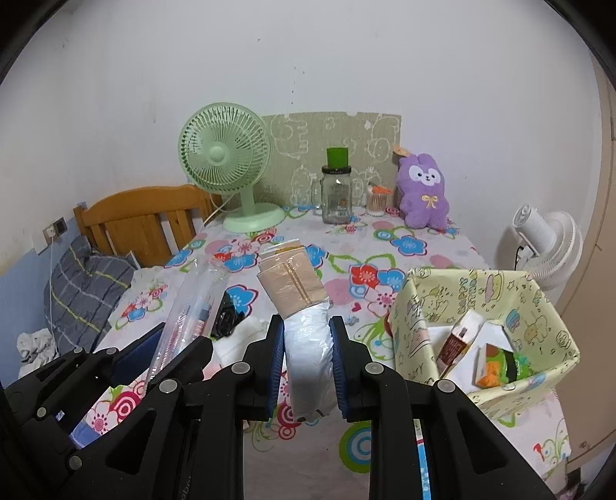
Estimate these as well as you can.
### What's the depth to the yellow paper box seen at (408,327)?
20.2 cm.

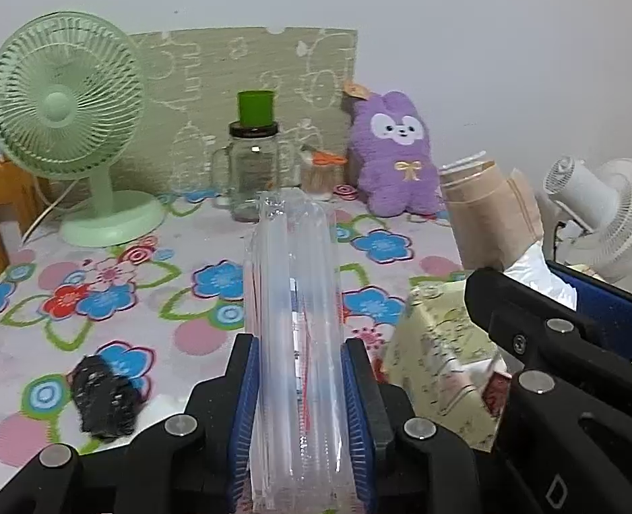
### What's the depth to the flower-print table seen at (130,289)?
45.0 cm.

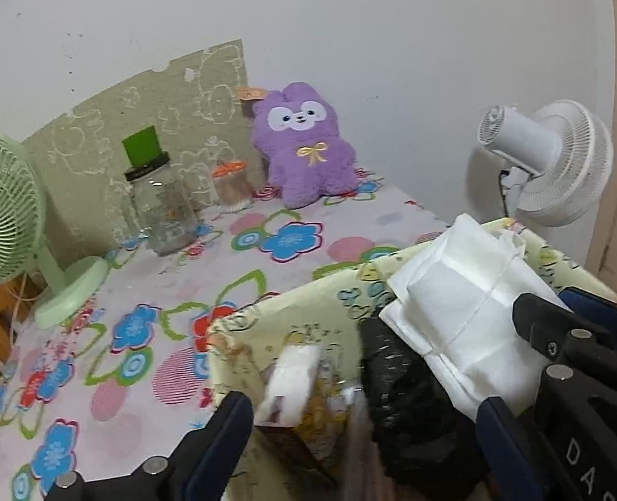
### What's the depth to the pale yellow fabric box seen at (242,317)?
16.7 cm.

